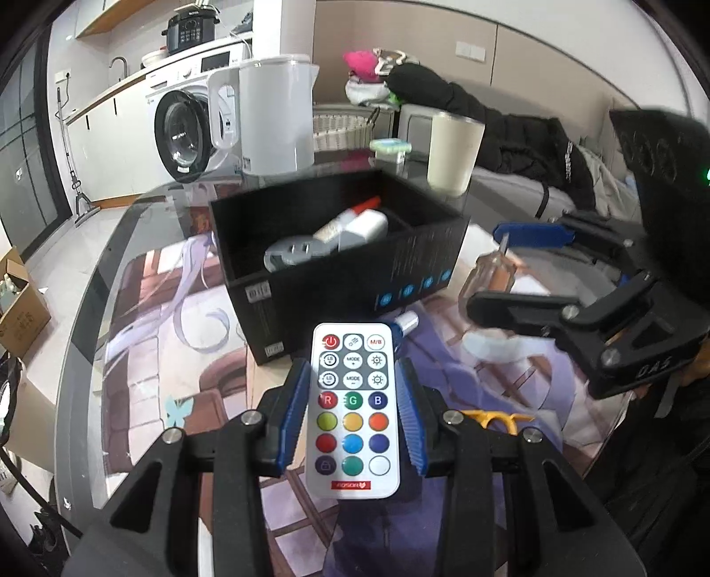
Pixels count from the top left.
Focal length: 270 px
> Now find how far pixel (501,192) is from the remote at (353,411).
101.7 centimeters
> How far is it from pixel (542,107) over to pixel (353,175)?
174.8 centimeters
> Along the viewing direction, how far away is pixel (383,400)?
11.6 centimeters
> How far back from pixel (128,289) is pixel (523,217) along the optical axis?
18.1 centimeters
> Along the viewing direction, how far away is the remote at (353,411)?
11.2 centimeters
